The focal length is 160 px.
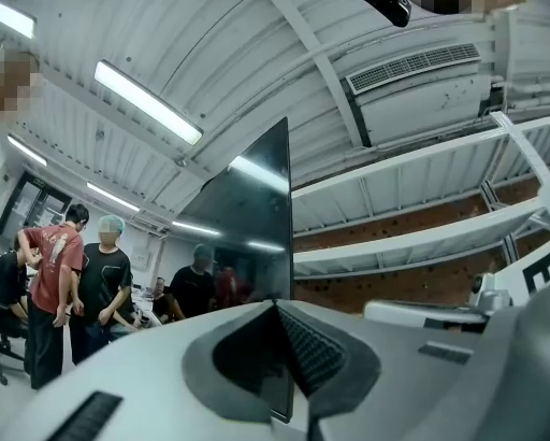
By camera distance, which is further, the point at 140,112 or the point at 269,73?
the point at 140,112

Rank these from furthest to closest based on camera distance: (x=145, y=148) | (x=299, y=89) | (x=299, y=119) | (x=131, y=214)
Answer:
(x=131, y=214), (x=145, y=148), (x=299, y=119), (x=299, y=89)

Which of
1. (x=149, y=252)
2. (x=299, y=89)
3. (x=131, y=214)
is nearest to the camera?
(x=299, y=89)

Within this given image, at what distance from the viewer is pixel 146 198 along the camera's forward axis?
2863 millimetres

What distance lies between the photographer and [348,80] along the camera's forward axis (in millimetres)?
950

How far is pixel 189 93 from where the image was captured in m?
1.255

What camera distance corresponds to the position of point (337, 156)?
5.088ft

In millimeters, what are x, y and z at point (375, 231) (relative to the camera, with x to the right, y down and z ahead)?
(825, 94, 1218)

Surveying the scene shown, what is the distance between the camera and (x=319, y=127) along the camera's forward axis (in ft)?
5.234

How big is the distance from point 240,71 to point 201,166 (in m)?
1.443

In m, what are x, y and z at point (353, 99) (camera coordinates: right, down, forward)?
(0.694, -1.051, 1.144)

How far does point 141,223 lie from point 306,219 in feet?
13.896

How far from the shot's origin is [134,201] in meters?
2.866

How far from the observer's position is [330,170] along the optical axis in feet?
5.680

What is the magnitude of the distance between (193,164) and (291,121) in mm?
1462

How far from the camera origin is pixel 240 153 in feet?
6.532

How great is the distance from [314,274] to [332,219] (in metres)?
0.491

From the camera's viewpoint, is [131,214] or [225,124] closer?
[225,124]

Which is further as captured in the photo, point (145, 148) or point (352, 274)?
point (145, 148)

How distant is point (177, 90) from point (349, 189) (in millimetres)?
1835

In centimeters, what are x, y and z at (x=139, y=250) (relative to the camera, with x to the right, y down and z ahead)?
(-348.4, 77.1, 340.2)

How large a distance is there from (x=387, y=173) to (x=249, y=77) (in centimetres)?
138.1

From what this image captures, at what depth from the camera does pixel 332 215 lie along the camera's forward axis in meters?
1.257
